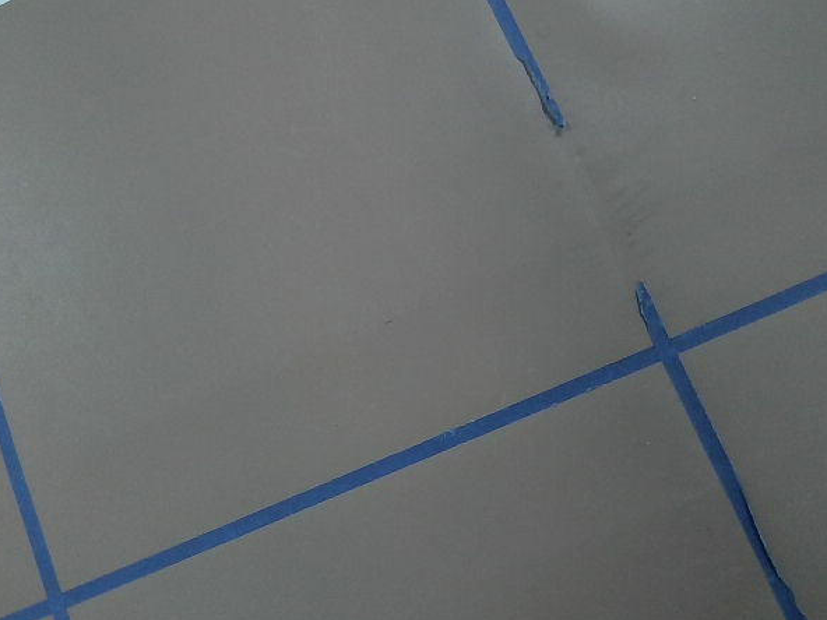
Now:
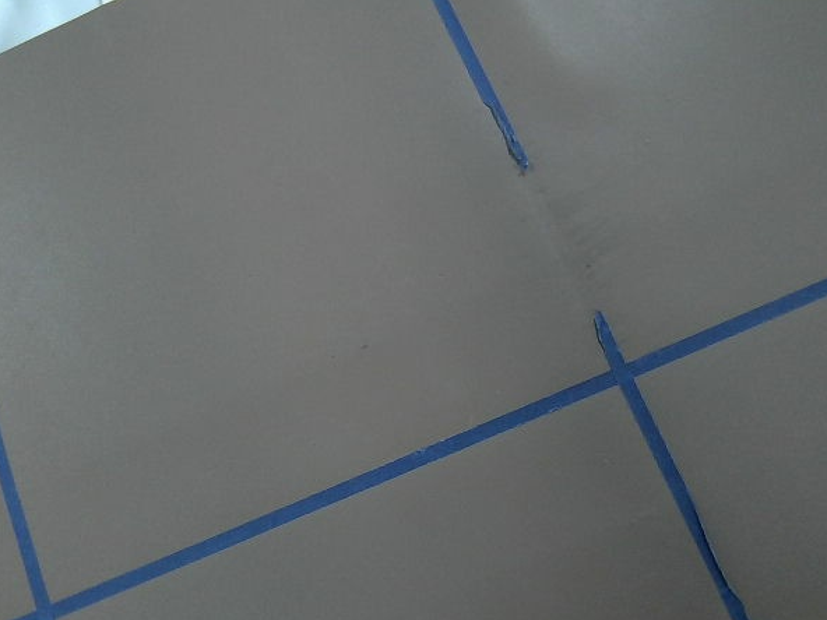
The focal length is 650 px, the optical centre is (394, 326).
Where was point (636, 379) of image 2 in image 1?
[681, 355]
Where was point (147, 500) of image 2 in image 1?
[160, 484]
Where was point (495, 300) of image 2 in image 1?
[528, 272]
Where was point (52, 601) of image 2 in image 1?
[63, 589]
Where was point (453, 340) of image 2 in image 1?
[483, 314]
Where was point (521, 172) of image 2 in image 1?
[557, 132]
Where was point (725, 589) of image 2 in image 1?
[775, 578]
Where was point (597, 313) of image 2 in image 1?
[638, 285]
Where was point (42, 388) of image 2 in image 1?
[47, 367]
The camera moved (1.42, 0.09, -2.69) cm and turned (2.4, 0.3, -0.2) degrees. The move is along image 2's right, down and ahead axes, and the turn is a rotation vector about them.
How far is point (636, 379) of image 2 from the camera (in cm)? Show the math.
Match in image 1: (681, 355)
Lens distortion: small
With the camera's turn undone = (681, 355) rotated by (-2.4, -0.3, 0.2) degrees = (678, 383)
Parallax in x = 678 − 636 = 42 px
Pixels from centre = 678 − 394 = 284 px
Depth = (focal length × move right − pixels from centre × move ahead) ÷ parallax = (650 × 1.42 − 284 × (-2.69)) ÷ 42 = (923 − (-763.96)) ÷ 42 = 1686.96 ÷ 42 = 40.2 cm
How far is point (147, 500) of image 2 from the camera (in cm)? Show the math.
Match in image 1: (160, 484)
Lens distortion: small
With the camera's turn undone = (160, 484) rotated by (-2.4, -0.3, 0.2) degrees = (153, 513)
Parallax in y = 513 − 500 = 13 px
Pixels from centre = 513 − 326 = 187 px
Depth = (focal length × move down − pixels from centre × move ahead) ÷ parallax = (650 × 0.09 − 187 × (-2.69)) ÷ 13 = (58.5 − (-503.03)) ÷ 13 = 561.53 ÷ 13 = 43.2 cm
